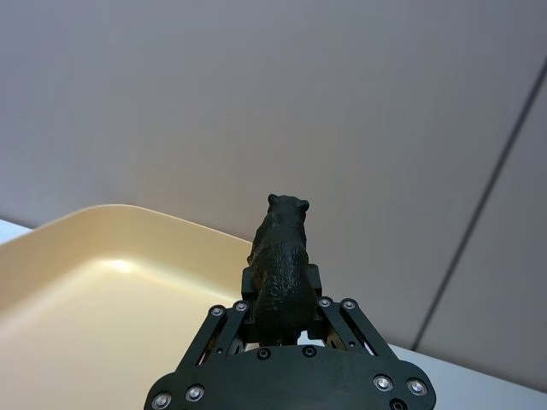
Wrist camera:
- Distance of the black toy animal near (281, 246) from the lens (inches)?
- Somewhere near 6.0 inches.
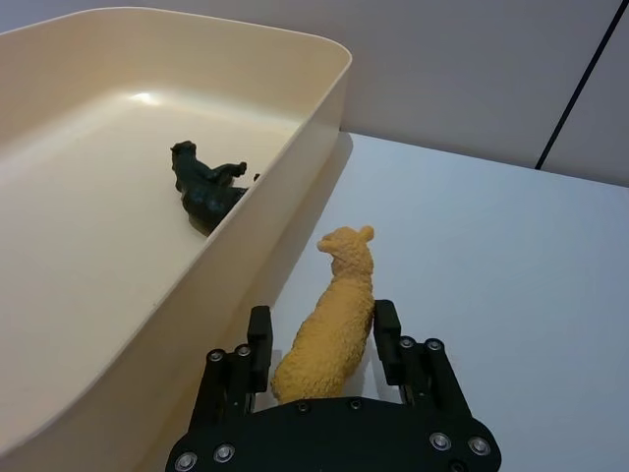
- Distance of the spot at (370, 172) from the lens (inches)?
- Somewhere near 12.4 inches.
